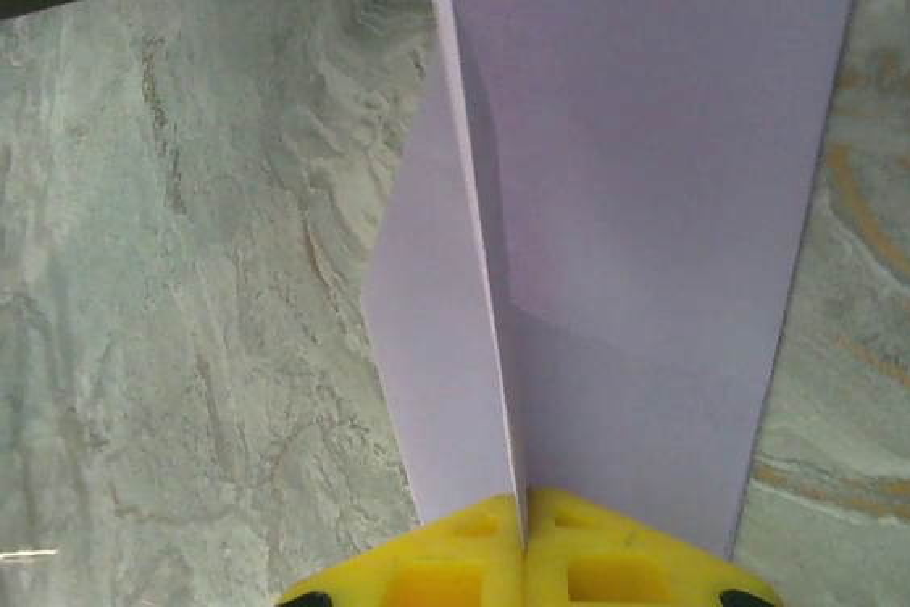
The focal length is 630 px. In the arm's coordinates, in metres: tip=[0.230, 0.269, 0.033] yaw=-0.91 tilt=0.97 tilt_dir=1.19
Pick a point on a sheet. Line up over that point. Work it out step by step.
Sheet: at (646, 188)
Spot straight below the gripper: (587, 521)
Offset right in the picture ≈ 0.019 m
Offset up in the picture ≈ 0.056 m
Picture right, in the arm's axes = (cos(yaw), sin(yaw)) = (cos(-0.91), sin(-0.91)) = (0.614, -0.790)
Picture up, in the arm's axes = (-sin(yaw), cos(yaw)) = (0.790, 0.614)
Move = offset right × picture right + offset up × picture up = 0.019 × (0.614, -0.790) + 0.056 × (0.790, 0.614) = (0.056, 0.019) m
Target = tip + move = (0.230, 0.269) + (0.056, 0.019) = (0.286, 0.288) m
Distance to move = √(0.056² + 0.019²) = 0.059 m
Lined up before moving (within 0.02 m)? 0.059 ≥ 0.02, so no
